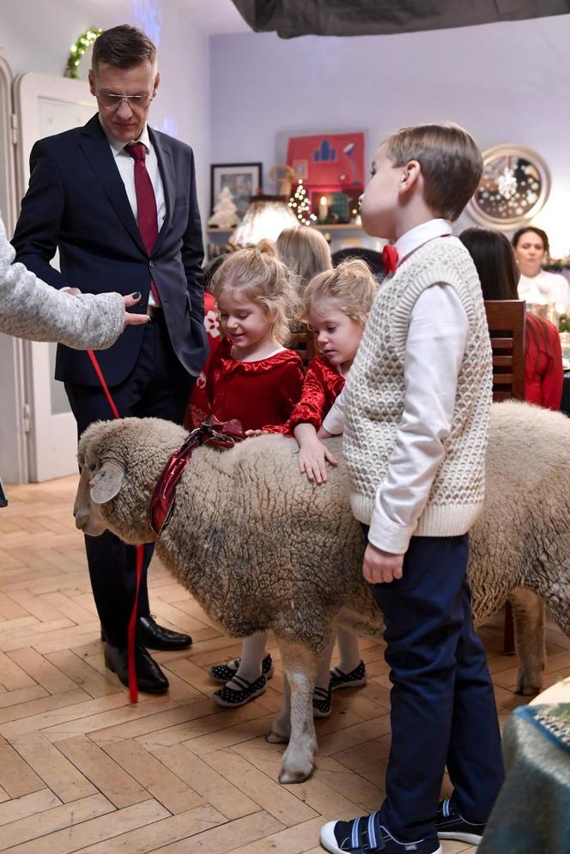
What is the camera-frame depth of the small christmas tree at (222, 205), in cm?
770.3
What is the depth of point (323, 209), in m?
7.539
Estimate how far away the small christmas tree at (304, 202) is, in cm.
730.1
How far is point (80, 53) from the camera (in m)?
5.645
